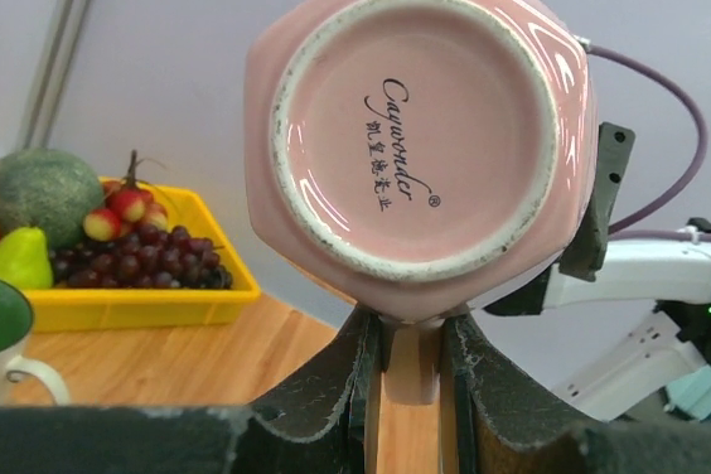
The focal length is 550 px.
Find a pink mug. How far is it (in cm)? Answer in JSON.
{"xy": [420, 105], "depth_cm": 8.8}
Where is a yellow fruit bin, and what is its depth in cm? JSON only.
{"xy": [71, 309], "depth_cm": 55.4}
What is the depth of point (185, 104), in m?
0.80
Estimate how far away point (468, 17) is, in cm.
8.3
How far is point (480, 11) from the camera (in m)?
0.08
